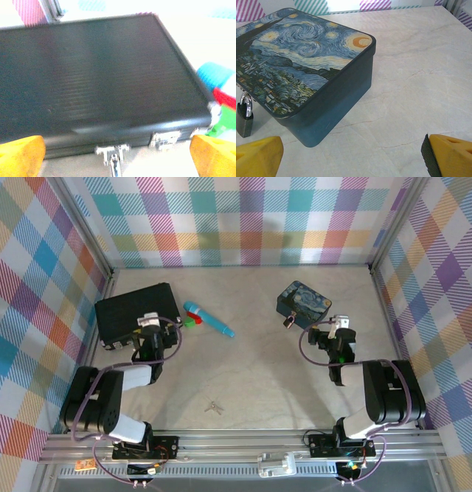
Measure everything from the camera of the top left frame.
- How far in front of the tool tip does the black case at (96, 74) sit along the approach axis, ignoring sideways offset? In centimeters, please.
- 8.4cm
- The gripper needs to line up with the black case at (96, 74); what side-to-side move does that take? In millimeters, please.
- 23mm to the left
